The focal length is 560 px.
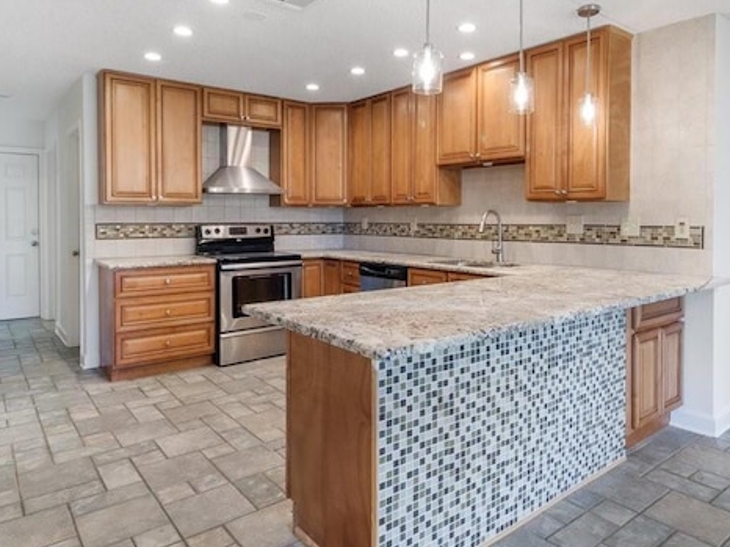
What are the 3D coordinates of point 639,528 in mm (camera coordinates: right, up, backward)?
(1087, -1003, -2173)

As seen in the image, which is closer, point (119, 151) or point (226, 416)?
point (226, 416)

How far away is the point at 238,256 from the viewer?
16.4 feet

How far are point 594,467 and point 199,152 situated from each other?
3.92m

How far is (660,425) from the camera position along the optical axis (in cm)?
313

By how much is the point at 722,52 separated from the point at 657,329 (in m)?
1.61

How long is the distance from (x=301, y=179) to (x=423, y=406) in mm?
3994

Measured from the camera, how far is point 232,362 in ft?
15.8

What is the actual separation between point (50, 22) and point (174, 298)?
2102 millimetres

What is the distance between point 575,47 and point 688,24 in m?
0.64

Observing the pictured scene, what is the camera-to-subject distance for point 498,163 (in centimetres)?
418

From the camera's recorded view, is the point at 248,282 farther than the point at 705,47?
Yes

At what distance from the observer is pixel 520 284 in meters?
2.73

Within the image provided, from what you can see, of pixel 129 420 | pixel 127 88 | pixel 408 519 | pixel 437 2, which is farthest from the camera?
pixel 127 88

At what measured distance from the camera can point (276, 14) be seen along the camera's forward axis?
3.08 meters

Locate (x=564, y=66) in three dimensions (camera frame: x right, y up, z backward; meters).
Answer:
(1.28, 1.33, -3.37)

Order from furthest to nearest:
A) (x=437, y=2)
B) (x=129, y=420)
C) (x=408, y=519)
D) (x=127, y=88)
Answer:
(x=127, y=88) > (x=129, y=420) > (x=437, y=2) > (x=408, y=519)

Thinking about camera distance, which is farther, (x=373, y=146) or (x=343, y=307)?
(x=373, y=146)

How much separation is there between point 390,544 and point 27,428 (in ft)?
8.67

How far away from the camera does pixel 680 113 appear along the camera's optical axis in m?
3.01

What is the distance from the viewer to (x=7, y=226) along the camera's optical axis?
6.91 meters

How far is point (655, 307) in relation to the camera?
111 inches

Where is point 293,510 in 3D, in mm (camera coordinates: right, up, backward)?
(-268, -915, -2273)
